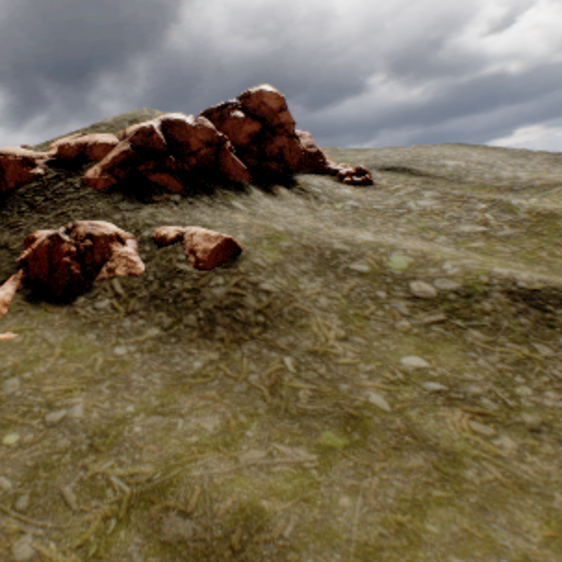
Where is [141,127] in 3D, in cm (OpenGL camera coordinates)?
(-968, 1065, -3902)

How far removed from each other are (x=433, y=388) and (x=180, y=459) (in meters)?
10.6

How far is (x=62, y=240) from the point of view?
104 ft

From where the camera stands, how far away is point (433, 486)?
69.0 ft

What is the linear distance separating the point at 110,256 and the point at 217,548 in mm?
18017

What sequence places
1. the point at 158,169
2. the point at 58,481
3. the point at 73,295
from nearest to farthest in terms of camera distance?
the point at 58,481, the point at 73,295, the point at 158,169

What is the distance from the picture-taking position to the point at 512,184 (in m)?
65.1

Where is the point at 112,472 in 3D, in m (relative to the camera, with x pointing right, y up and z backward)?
(-5.61, -6.03, -20.01)

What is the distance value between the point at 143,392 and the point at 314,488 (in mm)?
7707

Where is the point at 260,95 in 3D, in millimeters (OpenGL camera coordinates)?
(-1812, 15732, -48663)

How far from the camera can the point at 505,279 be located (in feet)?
108

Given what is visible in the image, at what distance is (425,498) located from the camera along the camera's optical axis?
807 inches

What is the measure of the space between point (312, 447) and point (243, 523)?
4350mm

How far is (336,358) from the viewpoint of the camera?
2674 cm

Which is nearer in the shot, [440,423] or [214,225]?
[440,423]

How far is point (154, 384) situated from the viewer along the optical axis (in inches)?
968

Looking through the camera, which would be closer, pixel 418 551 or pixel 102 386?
pixel 418 551

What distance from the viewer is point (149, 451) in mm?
20909

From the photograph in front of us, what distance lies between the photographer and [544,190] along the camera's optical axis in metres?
61.7

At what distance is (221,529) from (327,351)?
33.9 feet

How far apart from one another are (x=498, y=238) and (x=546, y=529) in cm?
2453

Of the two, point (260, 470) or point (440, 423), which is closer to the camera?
point (260, 470)

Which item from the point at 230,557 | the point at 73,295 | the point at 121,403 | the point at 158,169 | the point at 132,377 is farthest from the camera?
the point at 158,169
